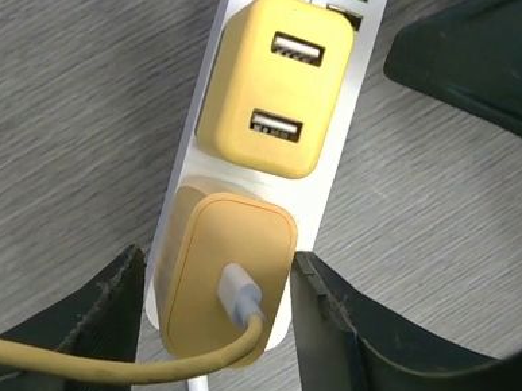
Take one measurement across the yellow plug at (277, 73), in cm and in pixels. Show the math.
Physical size ≈ 3.9 cm
Opposite edges: (250, 168), (299, 0)
Apparent size = √((299 − 250)² + (168 − 0)²) = 175 px
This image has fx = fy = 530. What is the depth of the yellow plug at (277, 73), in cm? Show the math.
Distance = focal length × physical size ÷ apparent size = 530 × 3.9 ÷ 175 = 11.8 cm
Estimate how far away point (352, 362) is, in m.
0.08
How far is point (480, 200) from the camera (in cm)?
21.6
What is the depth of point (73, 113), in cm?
18.6
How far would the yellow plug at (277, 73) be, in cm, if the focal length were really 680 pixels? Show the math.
Distance = focal length × physical size ÷ apparent size = 680 × 3.9 ÷ 175 = 15.2 cm
